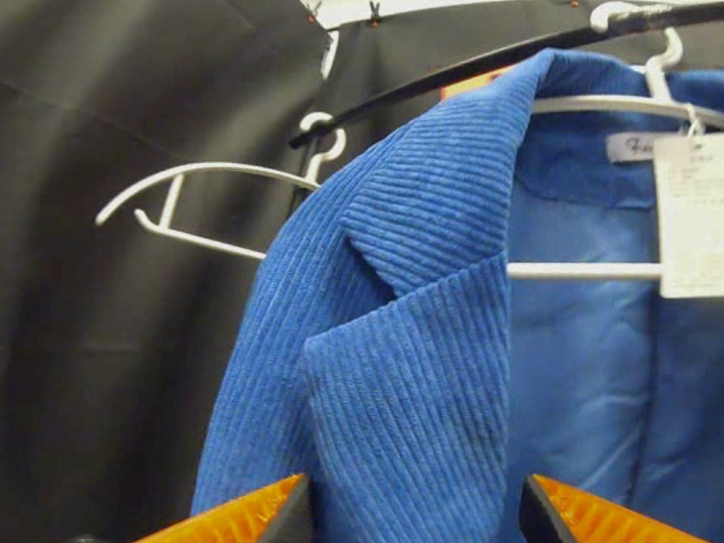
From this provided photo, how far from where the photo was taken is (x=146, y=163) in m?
0.61

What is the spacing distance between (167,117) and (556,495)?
2.464ft

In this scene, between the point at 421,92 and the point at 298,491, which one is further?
the point at 421,92

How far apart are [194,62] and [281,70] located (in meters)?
0.26

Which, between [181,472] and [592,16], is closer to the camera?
[592,16]

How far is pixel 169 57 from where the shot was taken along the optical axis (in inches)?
23.86

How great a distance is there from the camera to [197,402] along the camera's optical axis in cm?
70.0

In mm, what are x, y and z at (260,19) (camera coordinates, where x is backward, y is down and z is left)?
(-785, -625, 247)

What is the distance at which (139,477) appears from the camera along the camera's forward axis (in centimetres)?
56.6

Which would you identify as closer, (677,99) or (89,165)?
(677,99)

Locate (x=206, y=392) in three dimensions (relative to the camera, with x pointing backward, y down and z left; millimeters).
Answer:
(-721, 245, 287)

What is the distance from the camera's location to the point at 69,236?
50.0 centimetres

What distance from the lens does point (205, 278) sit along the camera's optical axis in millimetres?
734

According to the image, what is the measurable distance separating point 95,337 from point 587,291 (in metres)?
0.62

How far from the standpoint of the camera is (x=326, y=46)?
40.12 inches

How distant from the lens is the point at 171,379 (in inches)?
25.94

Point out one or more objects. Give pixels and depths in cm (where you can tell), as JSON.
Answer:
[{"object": "blue corduroy jacket", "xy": [646, 376], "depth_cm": 16.1}, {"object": "paper tag", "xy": [709, 214], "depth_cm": 14.0}, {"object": "empty white hanger", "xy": [194, 190]}]

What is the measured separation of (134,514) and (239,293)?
1.677ft
